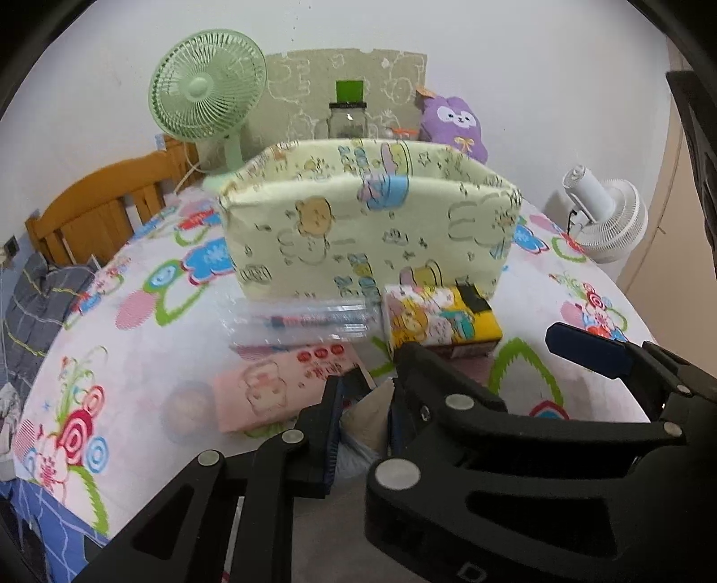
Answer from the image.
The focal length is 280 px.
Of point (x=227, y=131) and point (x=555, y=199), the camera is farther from point (x=555, y=199).
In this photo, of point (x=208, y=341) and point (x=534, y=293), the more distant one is point (x=534, y=293).
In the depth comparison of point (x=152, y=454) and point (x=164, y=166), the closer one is point (x=152, y=454).
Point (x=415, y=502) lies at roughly 4cm from the camera.
